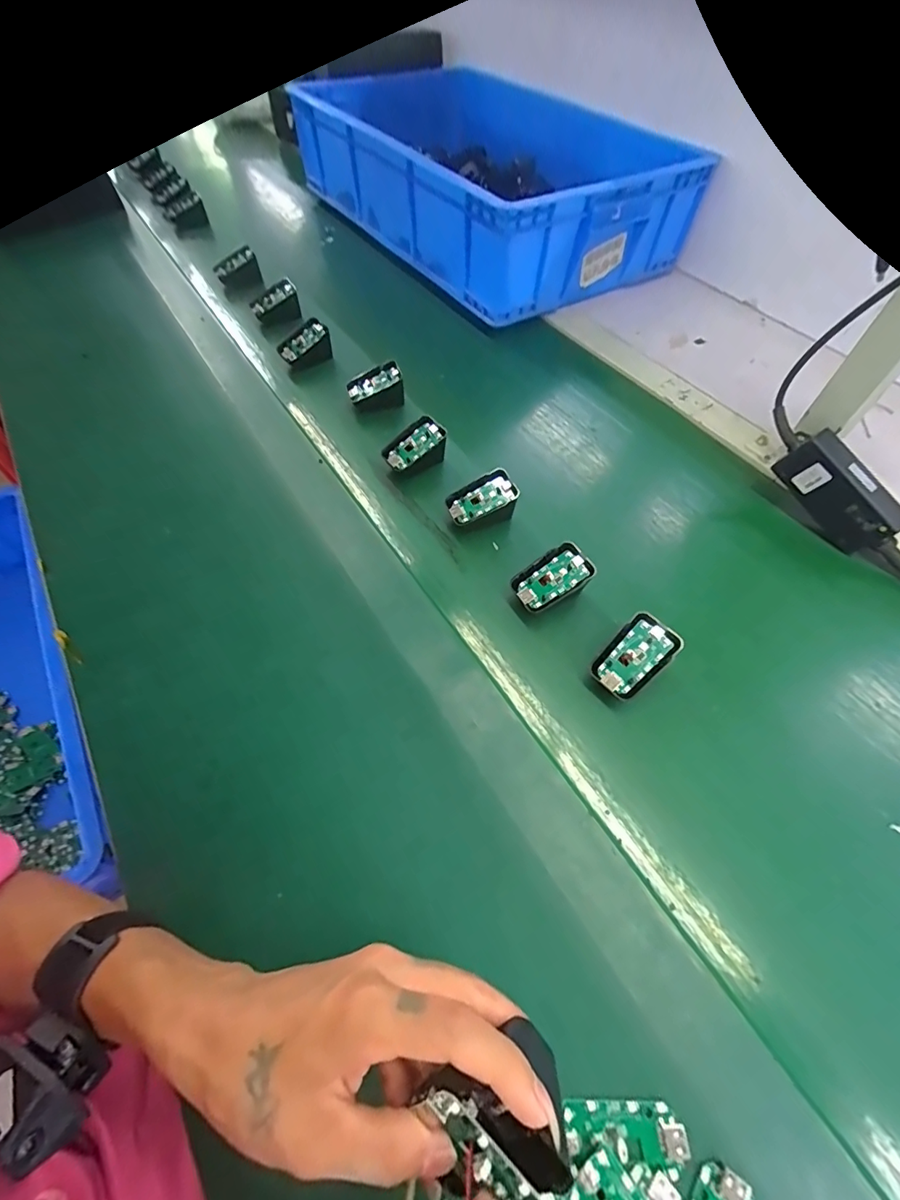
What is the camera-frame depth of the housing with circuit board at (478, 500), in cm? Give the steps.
Edge pixels: (450, 520), (517, 487)
Real size across the view ≈ 7.6 cm
Size in the image = sqrt((517 - 450)^2 + (520 - 487)^2) = 75 px
Focal length ≈ 470 px
Depth = focal length * real size / size in the image = 470 * 7.6 / 75 = 47.6 cm
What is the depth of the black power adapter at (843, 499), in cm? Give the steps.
Edge pixels: (802, 442), (894, 542)
Real size across the view ≈ 13.1 cm
Size in the image = sqrt((894 - 802)^2 + (542 - 442)^2) = 136 px
Depth = focal length * real size / size in the image = 470 * 13.1 / 136 = 45.3 cm
